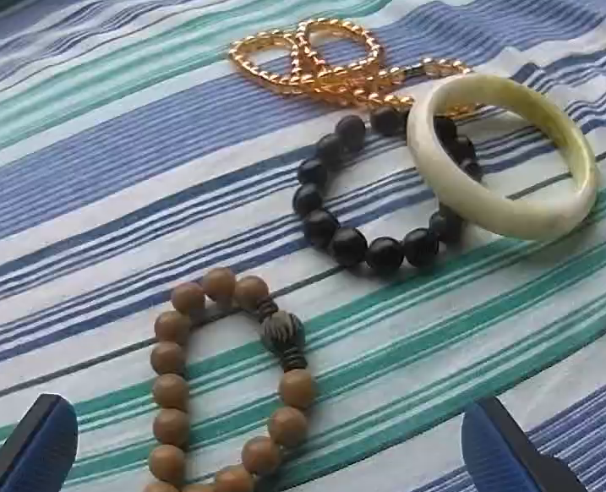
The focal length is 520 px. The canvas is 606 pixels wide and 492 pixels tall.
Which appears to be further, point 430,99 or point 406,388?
point 430,99

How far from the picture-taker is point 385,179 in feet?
0.636

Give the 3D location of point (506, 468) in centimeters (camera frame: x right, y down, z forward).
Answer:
(3.9, 4.2, 8.8)

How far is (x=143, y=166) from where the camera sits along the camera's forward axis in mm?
214

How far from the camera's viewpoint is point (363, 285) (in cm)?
17.1

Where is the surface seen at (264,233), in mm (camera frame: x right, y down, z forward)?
(-14, -4, 188)

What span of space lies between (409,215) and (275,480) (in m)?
0.101

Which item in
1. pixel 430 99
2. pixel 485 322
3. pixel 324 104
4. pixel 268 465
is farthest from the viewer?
pixel 324 104

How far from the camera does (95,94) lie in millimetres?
251

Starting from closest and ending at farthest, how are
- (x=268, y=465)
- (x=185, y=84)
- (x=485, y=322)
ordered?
1. (x=268, y=465)
2. (x=485, y=322)
3. (x=185, y=84)

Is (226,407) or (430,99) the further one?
(430,99)

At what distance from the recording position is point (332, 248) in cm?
17.3

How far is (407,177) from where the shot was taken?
19.3 cm

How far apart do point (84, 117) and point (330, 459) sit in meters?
0.200

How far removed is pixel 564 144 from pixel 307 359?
0.133 metres

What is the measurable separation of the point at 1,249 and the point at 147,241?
2.80 inches

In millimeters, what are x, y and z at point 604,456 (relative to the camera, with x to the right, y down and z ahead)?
(92, 61, 128)

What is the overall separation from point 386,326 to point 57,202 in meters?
0.149

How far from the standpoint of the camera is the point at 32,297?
18.3cm

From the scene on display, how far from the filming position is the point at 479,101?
201 mm

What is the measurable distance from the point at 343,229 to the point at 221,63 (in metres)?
0.129

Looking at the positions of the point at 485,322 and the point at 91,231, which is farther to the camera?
the point at 91,231

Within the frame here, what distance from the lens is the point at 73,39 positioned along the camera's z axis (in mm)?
289
